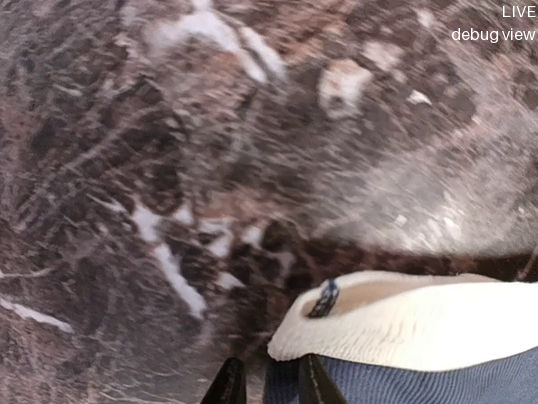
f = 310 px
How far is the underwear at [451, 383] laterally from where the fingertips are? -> That's 72 mm to the right.
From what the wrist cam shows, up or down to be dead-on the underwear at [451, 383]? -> Head down to aim at the underwear at [451, 383].
